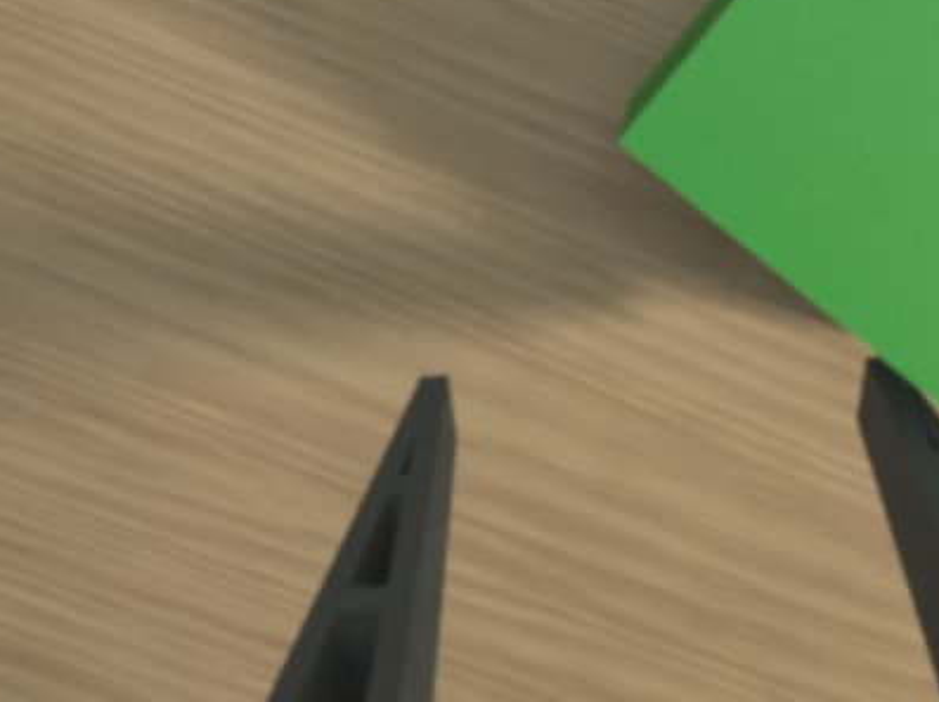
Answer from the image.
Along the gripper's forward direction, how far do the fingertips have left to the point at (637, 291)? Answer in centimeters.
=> 3.0
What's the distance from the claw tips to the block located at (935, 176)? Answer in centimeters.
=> 5.1
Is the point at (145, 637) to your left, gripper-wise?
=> Yes
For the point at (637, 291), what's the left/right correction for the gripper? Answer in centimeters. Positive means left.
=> 0.1
